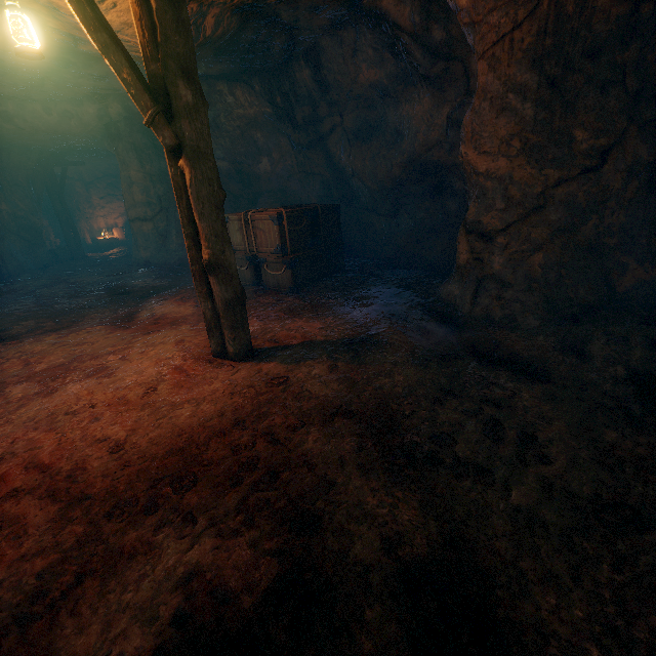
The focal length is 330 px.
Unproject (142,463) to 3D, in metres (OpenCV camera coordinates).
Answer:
(-1.58, 1.16, 2.80)

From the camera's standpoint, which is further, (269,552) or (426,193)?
(426,193)

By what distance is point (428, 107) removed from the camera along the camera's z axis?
6.78 meters

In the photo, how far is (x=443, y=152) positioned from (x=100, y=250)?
64.7ft

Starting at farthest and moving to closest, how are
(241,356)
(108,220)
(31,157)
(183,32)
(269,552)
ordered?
(108,220)
(31,157)
(241,356)
(183,32)
(269,552)

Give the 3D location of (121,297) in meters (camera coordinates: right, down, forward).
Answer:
(-5.14, -0.75, 8.16)

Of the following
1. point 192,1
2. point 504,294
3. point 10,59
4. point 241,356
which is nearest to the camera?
point 241,356

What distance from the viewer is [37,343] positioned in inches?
207

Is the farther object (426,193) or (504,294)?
(426,193)

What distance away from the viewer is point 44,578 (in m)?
1.99

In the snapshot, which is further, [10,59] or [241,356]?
[10,59]

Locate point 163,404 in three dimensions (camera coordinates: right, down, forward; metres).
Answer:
(-1.78, 0.83, 3.56)

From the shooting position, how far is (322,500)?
226cm

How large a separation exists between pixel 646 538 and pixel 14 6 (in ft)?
22.0

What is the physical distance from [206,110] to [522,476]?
4470 mm

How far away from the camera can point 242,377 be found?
398cm

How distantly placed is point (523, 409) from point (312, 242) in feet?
18.4

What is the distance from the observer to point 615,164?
434 cm

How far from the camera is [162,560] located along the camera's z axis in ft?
6.52

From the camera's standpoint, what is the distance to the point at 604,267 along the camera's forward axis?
15.9ft

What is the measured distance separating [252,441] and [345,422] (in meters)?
0.87

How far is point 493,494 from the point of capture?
227 centimetres

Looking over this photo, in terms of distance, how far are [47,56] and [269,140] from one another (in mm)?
5498
